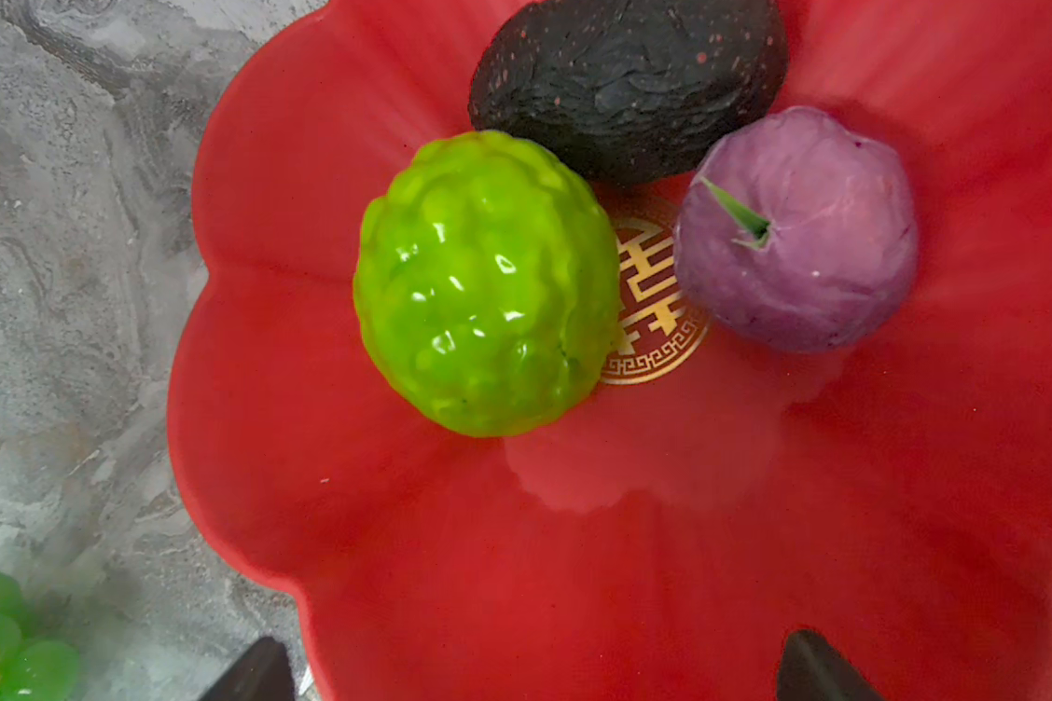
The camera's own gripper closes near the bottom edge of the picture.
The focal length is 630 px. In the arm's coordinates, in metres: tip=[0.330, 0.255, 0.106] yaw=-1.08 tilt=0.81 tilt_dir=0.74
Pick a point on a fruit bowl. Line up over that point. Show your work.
Fruit bowl: pixel (644, 637)
Spot straight below the gripper: (608, 621)
Gap right in the picture ≈ 0.008 m
Gap up in the picture ≈ -0.003 m
Picture right, in the arm's axes = (cos(yaw), sin(yaw)) = (cos(-1.08), sin(-1.08)) = (0.471, -0.882)
Picture up, in the arm's axes = (-sin(yaw), cos(yaw)) = (0.882, 0.471)
Move = gap right × picture right + gap up × picture up = 0.008 × (0.471, -0.882) + (-0.003) × (0.882, 0.471) = (0.001, -0.008) m
New position = tip + move = (0.330, 0.255) + (0.001, -0.008) = (0.331, 0.247) m
Length of the move = √(0.001² + (-0.008)²) = 0.008 m
Lined up before moving (within 0.02 m)? 0.008 < 0.02, so yes
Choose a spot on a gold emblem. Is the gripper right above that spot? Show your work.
Gold emblem: pixel (650, 307)
Spot straight below the gripper: (608, 621)
Gap right in the picture ≈ 0.012 m
Gap up in the picture ≈ 0.083 m
Picture right, in the arm's axes = (cos(yaw), sin(yaw)) = (cos(-1.08), sin(-1.08)) = (0.471, -0.882)
Picture up, in the arm's axes = (-sin(yaw), cos(yaw)) = (0.882, 0.471)
Move = gap right × picture right + gap up × picture up = 0.012 × (0.471, -0.882) + 0.083 × (0.882, 0.471) = (0.079, 0.029) m
New position = tip + move = (0.330, 0.255) + (0.079, 0.029) = (0.409, 0.284) m
Length of the move = √(0.079² + 0.029²) = 0.084 m
Lined up (within 0.02 m)? 0.084 ≥ 0.02, so no
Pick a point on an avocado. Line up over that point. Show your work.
Avocado: pixel (632, 54)
Spot straight below the gripper: (608, 621)
Gap right in the picture ≈ 0.015 m
Gap up in the picture ≈ 0.132 m
Picture right, in the arm's axes = (cos(yaw), sin(yaw)) = (cos(-1.08), sin(-1.08)) = (0.471, -0.882)
Picture up, in the arm's axes = (-sin(yaw), cos(yaw)) = (0.882, 0.471)
Move = gap right × picture right + gap up × picture up = 0.015 × (0.471, -0.882) + 0.132 × (0.882, 0.471) = (0.123, 0.049) m
New position = tip + move = (0.330, 0.255) + (0.123, 0.049) = (0.453, 0.304) m
Length of the move = √(0.123² + 0.049²) = 0.132 m
Lined up before moving (within 0.02 m)? 0.132 ≥ 0.02, so no
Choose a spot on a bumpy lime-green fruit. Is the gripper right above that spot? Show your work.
Bumpy lime-green fruit: pixel (487, 282)
Spot straight below the gripper: (608, 621)
Gap right in the picture ≈ -0.019 m
Gap up in the picture ≈ 0.069 m
Picture right, in the arm's axes = (cos(yaw), sin(yaw)) = (cos(-1.08), sin(-1.08)) = (0.471, -0.882)
Picture up, in the arm's axes = (-sin(yaw), cos(yaw)) = (0.882, 0.471)
Move = gap right × picture right + gap up × picture up = -0.019 × (0.471, -0.882) + 0.069 × (0.882, 0.471) = (0.052, 0.049) m
New position = tip + move = (0.330, 0.255) + (0.052, 0.049) = (0.382, 0.304) m
Length of the move = √(0.052² + 0.049²) = 0.071 m
Lined up (within 0.02 m)? 0.071 ≥ 0.02, so no
